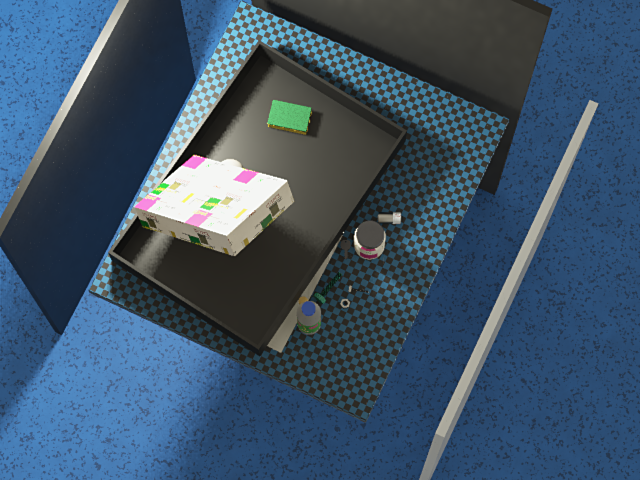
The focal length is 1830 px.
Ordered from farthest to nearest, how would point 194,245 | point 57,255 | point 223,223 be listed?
point 57,255
point 194,245
point 223,223

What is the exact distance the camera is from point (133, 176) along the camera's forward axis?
4.824m

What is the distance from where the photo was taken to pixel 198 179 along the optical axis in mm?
4016

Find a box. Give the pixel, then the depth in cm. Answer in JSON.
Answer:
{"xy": [214, 204], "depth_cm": 391.9}

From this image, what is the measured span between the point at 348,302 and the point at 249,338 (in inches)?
9.21

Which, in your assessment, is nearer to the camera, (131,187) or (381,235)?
(381,235)

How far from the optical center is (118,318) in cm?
484.9

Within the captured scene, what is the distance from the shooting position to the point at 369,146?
4.167m

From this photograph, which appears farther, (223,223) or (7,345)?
(7,345)

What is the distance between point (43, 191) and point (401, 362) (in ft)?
3.912

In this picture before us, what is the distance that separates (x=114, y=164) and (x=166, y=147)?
0.439 m

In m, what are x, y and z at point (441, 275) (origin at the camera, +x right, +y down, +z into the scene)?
(0.325, 0.095, 4.879)

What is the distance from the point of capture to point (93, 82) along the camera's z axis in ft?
13.384

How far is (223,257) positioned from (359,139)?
41.5 centimetres

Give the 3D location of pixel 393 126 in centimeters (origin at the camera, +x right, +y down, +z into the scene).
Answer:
(16.5, -25.5, 410.9)

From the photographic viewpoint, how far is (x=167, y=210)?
3.952m

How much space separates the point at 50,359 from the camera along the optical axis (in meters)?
4.820

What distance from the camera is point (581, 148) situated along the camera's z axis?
4974 millimetres

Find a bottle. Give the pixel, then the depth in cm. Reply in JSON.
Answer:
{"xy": [309, 317], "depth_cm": 393.7}
